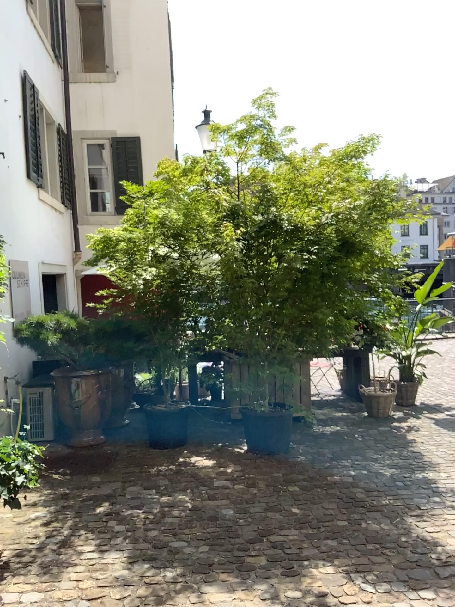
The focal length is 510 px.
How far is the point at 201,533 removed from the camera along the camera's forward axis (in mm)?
3078

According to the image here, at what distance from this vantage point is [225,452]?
4781 millimetres

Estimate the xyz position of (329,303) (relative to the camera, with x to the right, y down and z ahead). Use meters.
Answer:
(0.94, 0.02, 4.69)

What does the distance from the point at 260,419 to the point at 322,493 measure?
1181 mm

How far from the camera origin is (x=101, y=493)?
382 cm

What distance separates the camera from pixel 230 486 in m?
3.87

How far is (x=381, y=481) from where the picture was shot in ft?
12.9

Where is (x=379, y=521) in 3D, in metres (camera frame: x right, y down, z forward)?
(0.96, 1.40, 3.22)

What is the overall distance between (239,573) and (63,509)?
1.50 m

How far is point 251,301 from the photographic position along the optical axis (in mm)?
4598

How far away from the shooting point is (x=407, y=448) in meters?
4.75

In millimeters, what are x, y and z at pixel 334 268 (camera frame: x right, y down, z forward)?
(978, -312, 4676)

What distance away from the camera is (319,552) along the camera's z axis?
2.83m

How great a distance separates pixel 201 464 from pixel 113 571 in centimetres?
177

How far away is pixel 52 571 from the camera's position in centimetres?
270
